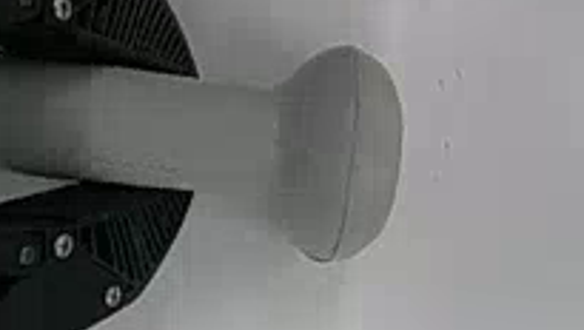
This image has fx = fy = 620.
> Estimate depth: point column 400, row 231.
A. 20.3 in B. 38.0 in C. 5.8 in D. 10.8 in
D. 10.8 in
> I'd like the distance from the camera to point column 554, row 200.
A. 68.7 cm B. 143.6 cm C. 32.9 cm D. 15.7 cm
C. 32.9 cm
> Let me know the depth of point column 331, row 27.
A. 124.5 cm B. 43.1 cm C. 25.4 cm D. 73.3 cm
C. 25.4 cm
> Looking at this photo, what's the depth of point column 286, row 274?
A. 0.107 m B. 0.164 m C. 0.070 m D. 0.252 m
D. 0.252 m
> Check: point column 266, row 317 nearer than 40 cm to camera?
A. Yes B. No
A. Yes
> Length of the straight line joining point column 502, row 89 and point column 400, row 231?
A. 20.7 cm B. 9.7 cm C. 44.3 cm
B. 9.7 cm
